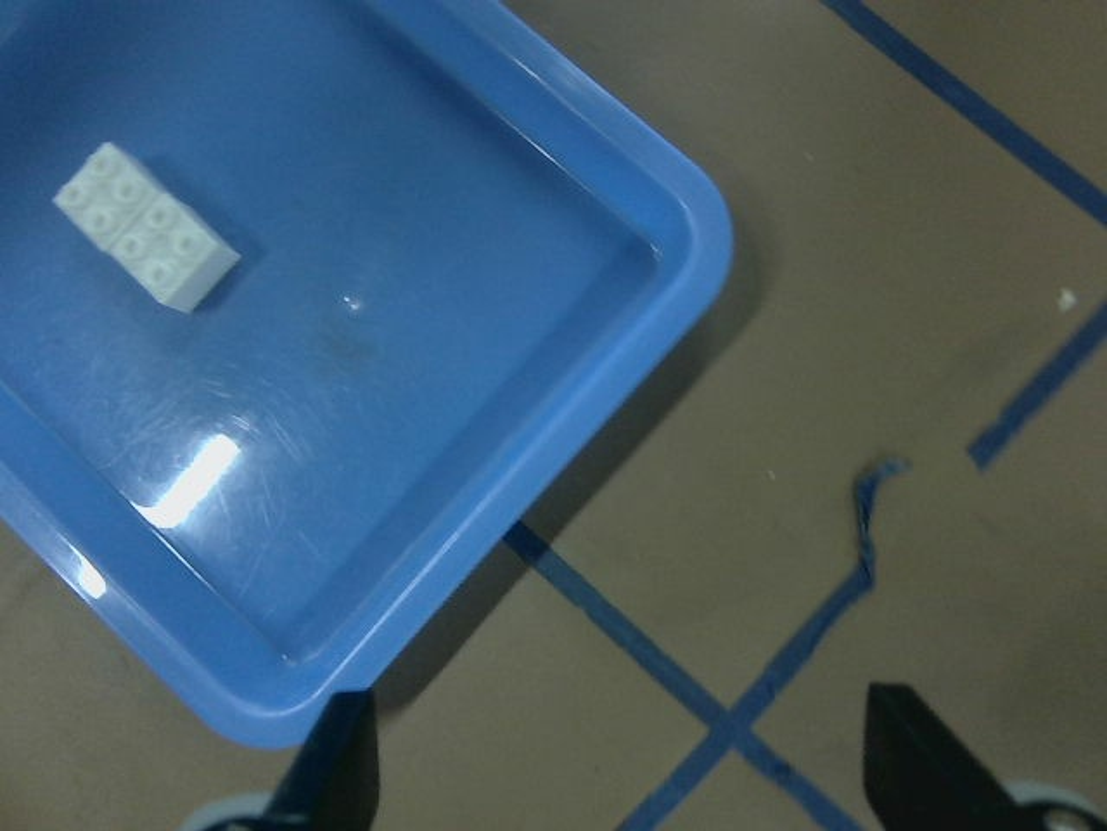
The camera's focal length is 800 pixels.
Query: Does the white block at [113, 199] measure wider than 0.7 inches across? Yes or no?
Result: Yes
